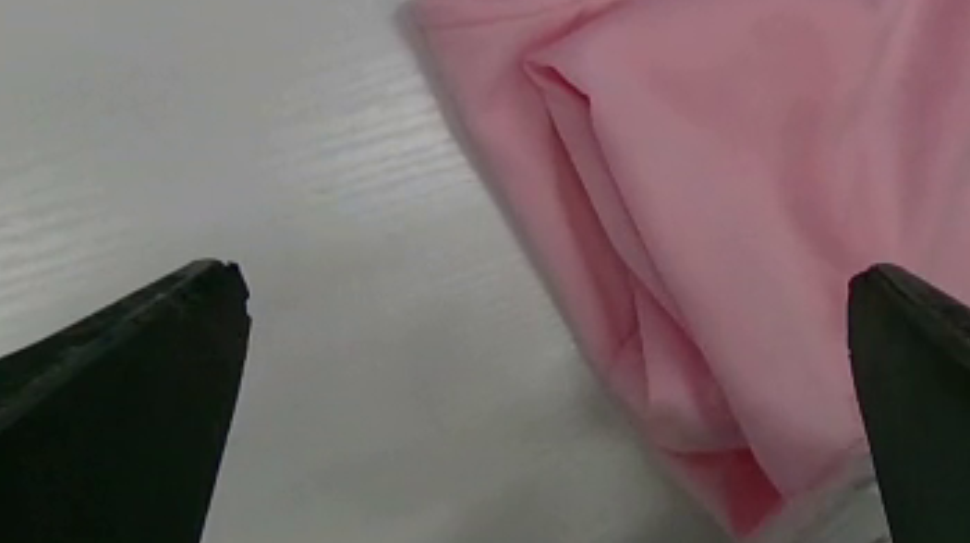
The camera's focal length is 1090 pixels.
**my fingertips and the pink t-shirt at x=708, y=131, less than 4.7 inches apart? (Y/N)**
N.

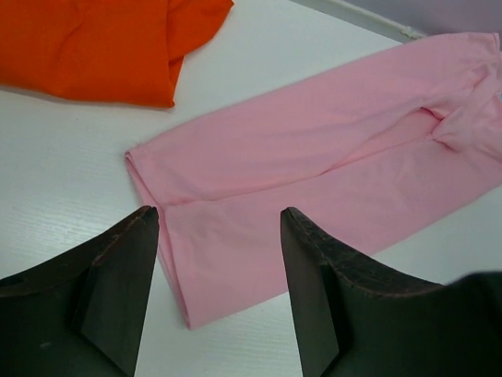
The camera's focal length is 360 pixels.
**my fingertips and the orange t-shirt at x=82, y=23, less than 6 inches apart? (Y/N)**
N.

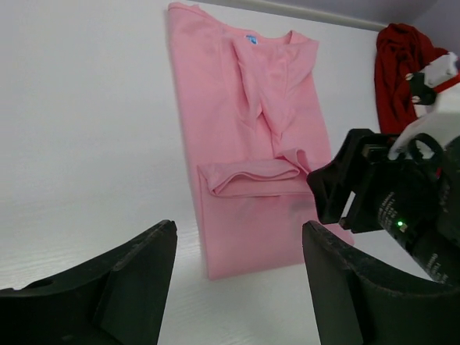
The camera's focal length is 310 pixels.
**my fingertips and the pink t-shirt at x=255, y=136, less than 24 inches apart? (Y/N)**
Y.

